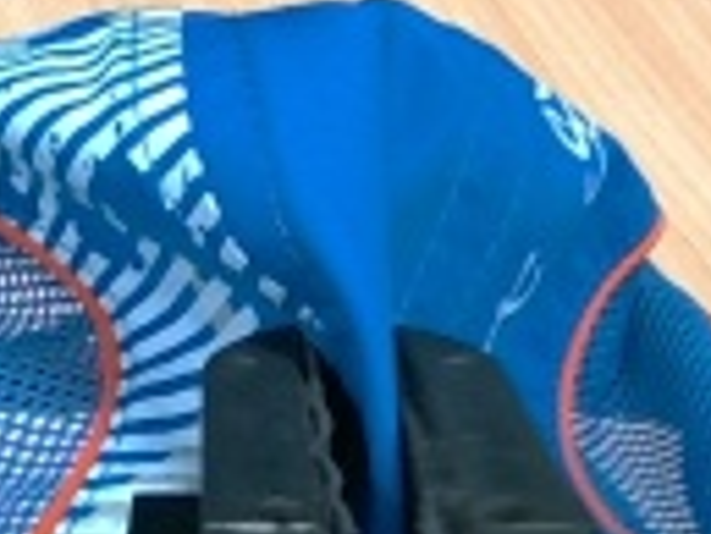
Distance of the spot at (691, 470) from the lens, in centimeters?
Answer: 13.8cm
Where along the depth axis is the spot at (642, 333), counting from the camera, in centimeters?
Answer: 15.4cm
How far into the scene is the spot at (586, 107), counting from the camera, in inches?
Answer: 19.5in
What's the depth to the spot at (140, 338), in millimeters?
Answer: 131mm
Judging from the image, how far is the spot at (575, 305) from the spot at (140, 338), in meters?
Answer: 0.052m
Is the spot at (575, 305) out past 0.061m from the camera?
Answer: yes
